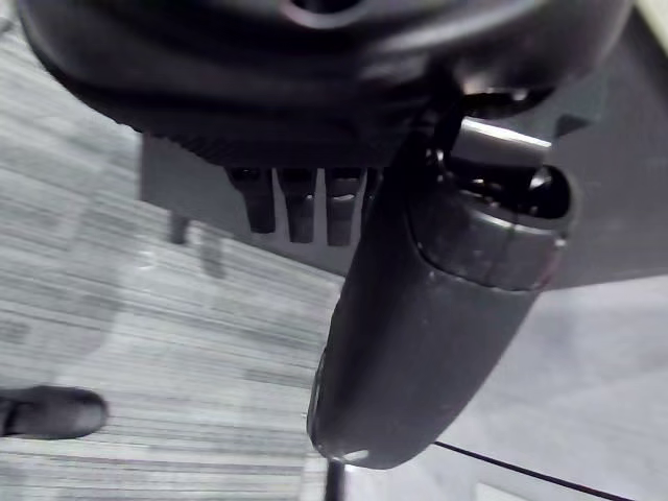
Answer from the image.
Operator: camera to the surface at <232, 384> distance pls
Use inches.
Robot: 25.5 inches
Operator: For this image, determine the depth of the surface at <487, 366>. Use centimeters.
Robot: 6.4 centimeters
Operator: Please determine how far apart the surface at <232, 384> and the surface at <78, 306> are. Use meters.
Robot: 0.303 meters
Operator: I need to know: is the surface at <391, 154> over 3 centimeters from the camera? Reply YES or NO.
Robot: YES
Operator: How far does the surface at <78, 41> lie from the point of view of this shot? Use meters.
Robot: 0.044 meters
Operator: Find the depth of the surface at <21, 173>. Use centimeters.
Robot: 53.2 centimeters
